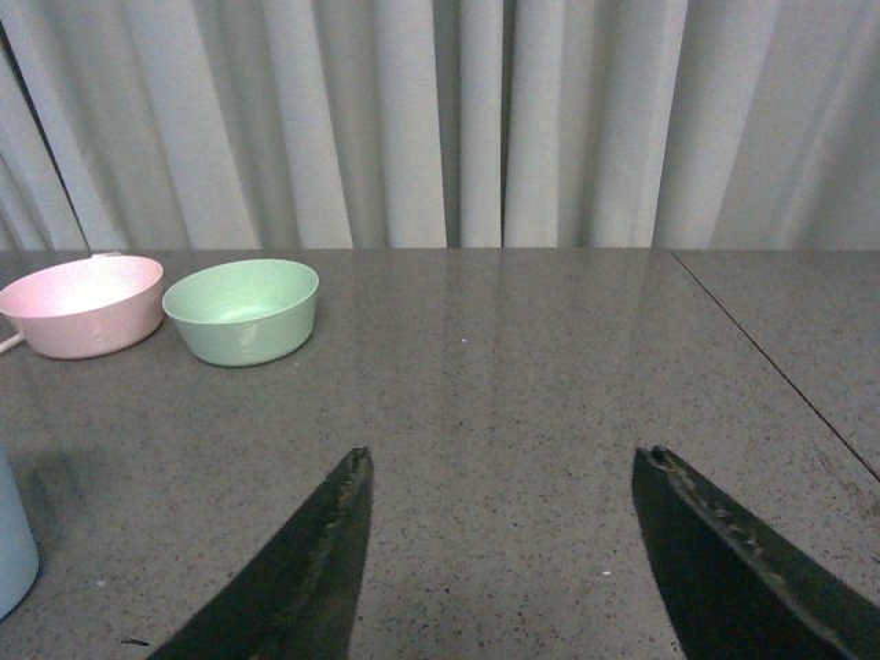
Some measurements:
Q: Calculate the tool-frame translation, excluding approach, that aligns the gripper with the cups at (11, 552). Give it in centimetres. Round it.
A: left 19, down 13
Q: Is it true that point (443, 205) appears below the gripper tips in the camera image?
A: no
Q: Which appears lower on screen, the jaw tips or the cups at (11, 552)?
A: the cups at (11, 552)
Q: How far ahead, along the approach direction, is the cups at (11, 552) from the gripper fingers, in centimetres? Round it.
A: 8
